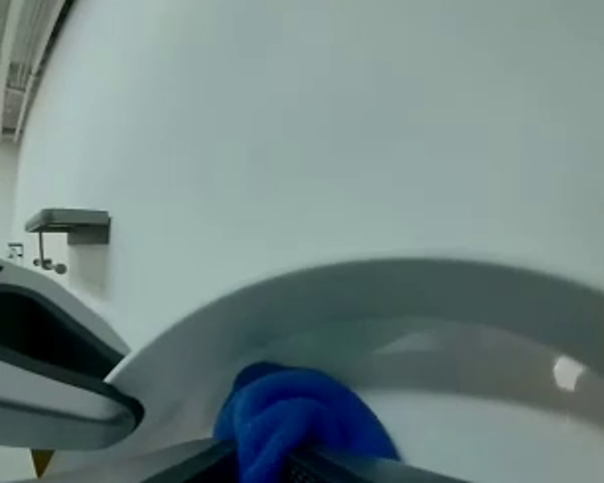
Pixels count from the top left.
- At what distance from the camera does the cloth at pixel 297,426 appear? Answer in a sentence.
- The cloth at pixel 297,426 sits about 90mm away.
- Between pixel 235,381 and pixel 32,103, which is nearer the lens? Tell me briefly.
- Pixel 235,381, by the look of it.
- camera to pixel 346,458 distance pls
Tell me briefly.
- Around 78mm.
- Would you say pixel 470,247 is behind pixel 393,478, depth-wise, from the camera's view?
- yep
- How far away from the viewer does pixel 149,474 sit? Tell me briefly.
- Somewhere near 57mm.
- For this image, determine the depth of pixel 101,209. Answer in a sentence.
- Its depth is about 433mm.
